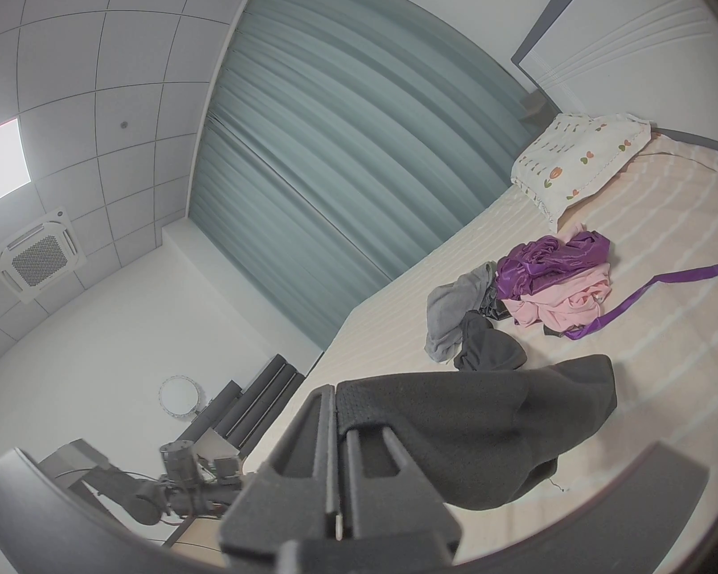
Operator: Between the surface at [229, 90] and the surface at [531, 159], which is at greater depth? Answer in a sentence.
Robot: It would be the surface at [229, 90].
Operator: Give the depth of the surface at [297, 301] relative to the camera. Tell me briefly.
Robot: Around 2.80 m.
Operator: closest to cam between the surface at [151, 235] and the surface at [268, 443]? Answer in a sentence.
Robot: The surface at [268, 443] is the nearer one.
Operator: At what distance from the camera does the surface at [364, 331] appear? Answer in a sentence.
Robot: The surface at [364, 331] sits about 1.33 m away.
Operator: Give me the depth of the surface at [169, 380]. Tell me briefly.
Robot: Somewhere near 2.08 m.
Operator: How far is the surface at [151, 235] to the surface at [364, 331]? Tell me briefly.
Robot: About 3.15 m apart.
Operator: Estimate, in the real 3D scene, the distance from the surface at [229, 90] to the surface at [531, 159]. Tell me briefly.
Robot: Best guess: 2.43 m.
